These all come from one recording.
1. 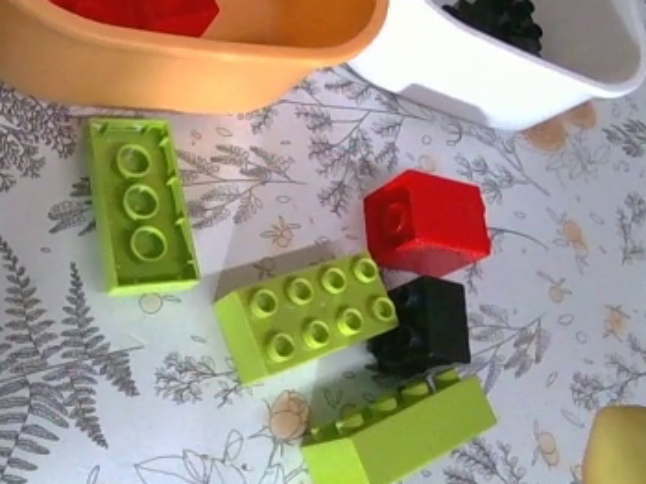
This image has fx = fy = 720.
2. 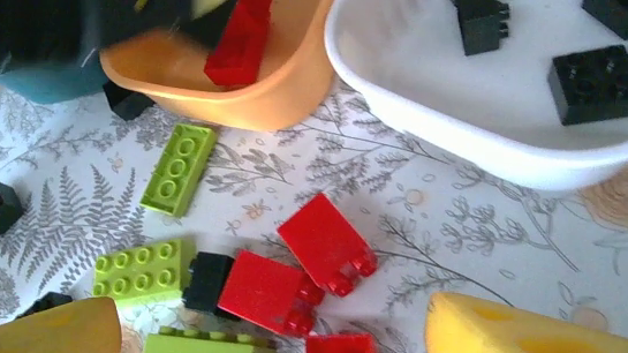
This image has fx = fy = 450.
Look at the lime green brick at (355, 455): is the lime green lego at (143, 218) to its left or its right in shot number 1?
left

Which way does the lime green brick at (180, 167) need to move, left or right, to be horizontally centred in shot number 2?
right

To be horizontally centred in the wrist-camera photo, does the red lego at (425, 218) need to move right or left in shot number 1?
left

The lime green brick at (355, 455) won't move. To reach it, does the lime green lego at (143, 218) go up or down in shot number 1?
down

